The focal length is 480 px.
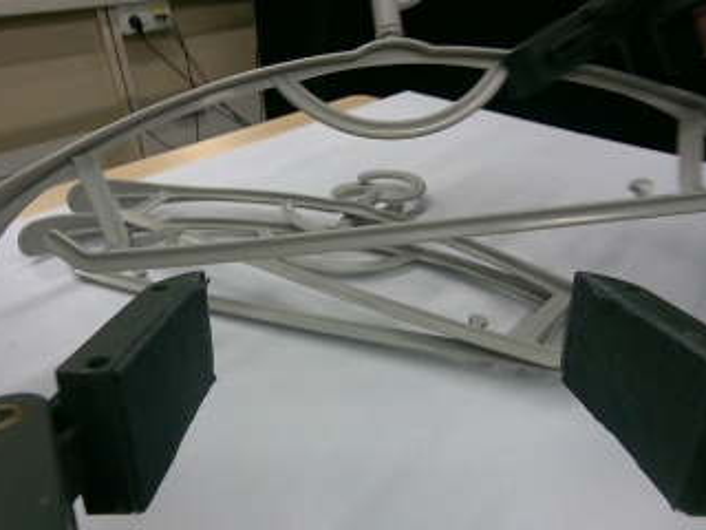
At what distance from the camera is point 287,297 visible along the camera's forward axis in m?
0.306

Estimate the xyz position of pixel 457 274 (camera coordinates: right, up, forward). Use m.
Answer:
(0.071, -0.007, 0.325)

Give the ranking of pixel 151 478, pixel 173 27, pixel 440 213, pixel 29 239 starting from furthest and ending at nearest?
pixel 173 27
pixel 440 213
pixel 29 239
pixel 151 478

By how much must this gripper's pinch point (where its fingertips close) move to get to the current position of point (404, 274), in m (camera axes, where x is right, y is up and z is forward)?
(0.026, 0.001, 0.211)

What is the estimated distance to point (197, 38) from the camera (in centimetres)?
152.3

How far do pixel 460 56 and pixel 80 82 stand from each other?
4.813ft

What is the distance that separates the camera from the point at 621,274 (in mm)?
325

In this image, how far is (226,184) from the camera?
1.437 ft

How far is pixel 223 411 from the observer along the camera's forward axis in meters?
0.233

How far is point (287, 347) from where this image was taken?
268 mm

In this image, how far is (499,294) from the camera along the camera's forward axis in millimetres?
308

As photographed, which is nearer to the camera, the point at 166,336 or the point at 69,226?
the point at 166,336

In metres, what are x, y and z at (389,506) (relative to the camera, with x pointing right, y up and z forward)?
(0.015, -0.098, 0.194)

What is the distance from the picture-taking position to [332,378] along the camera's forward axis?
9.85 inches

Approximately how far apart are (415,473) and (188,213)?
0.914ft

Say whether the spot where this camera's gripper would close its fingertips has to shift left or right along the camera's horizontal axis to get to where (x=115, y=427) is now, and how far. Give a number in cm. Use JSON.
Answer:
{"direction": "left", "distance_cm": 4.1}

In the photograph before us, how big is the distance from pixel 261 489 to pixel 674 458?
0.167m

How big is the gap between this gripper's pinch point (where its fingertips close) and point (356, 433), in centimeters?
13.1

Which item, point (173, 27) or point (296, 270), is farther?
point (173, 27)

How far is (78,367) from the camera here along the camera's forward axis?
0.063 m

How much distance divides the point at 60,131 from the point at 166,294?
160.2 cm

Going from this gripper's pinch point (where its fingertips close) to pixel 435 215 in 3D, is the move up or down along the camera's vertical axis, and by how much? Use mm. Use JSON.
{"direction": "up", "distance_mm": 48}

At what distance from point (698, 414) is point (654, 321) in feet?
0.050

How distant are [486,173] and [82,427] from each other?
1.438ft

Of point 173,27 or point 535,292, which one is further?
point 173,27

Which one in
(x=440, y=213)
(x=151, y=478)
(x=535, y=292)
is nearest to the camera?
(x=151, y=478)

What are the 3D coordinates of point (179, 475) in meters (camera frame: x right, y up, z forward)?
(-0.075, -0.091, 0.205)
